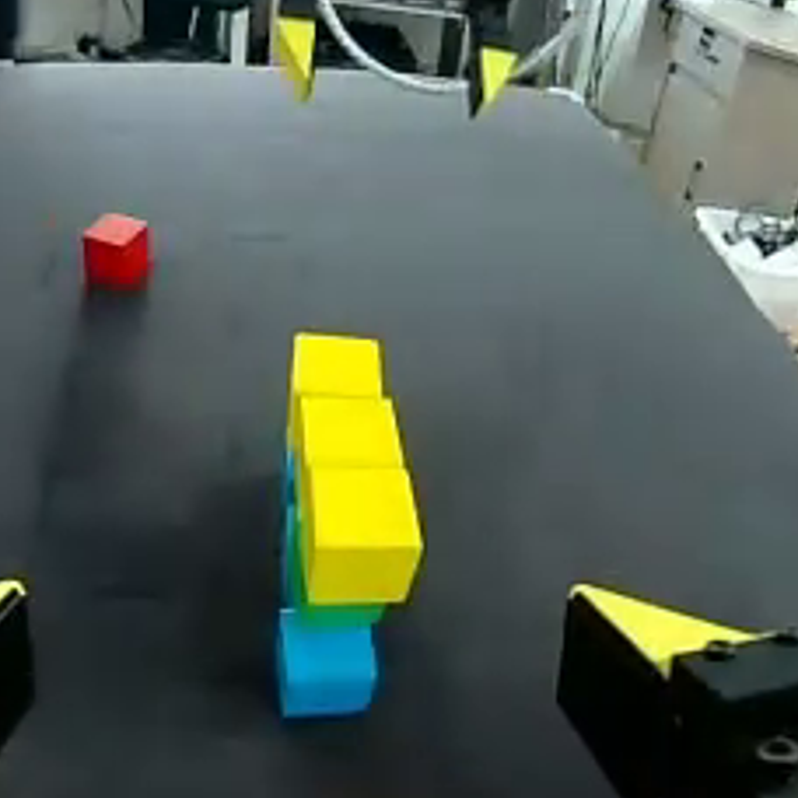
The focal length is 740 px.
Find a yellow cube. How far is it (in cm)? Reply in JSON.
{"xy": [355, 512], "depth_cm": 20.6}
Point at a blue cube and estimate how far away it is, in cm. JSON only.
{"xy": [323, 663], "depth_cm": 22.6}
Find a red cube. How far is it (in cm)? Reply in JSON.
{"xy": [113, 243], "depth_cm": 42.0}
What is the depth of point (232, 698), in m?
0.24
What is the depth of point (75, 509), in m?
0.31
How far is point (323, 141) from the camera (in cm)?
62.7
